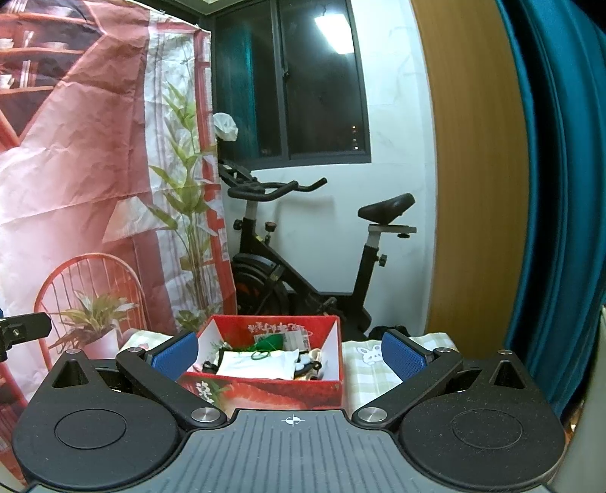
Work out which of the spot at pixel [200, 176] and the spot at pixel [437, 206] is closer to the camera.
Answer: the spot at pixel [437, 206]
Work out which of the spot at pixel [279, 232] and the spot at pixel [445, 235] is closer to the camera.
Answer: the spot at pixel [445, 235]
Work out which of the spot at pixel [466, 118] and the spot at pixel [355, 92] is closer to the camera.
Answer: the spot at pixel [466, 118]
